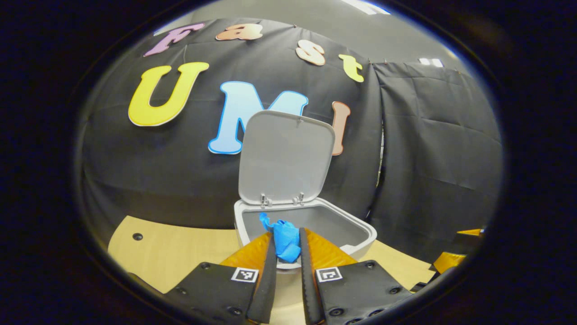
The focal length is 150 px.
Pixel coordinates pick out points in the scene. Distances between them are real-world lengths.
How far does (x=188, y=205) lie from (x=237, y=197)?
223mm

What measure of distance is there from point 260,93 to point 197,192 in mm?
519

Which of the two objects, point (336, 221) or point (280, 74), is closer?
point (336, 221)

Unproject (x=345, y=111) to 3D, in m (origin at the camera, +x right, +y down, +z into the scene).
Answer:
(0.350, -0.371, 0.753)

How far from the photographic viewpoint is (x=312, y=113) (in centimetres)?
66.0

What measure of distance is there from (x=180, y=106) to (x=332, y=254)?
62.6 cm

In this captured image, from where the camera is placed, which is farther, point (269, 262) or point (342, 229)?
point (342, 229)

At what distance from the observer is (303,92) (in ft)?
2.02

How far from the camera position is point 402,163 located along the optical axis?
0.74 m

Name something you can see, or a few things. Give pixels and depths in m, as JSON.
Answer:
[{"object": "bin", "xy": [360, 234], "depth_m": 0.241}, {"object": "crumpled paper", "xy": [285, 238], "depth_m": 0.116}]

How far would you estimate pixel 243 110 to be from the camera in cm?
49.8

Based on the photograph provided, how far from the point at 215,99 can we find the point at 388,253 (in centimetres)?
104.0

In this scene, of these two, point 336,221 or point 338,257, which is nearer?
point 338,257

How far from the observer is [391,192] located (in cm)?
77.7

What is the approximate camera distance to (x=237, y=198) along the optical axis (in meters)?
0.56

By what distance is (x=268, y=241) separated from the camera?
0.379ft

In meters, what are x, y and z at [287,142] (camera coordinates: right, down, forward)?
(0.001, -0.056, 0.299)

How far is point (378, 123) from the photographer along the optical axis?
0.88m
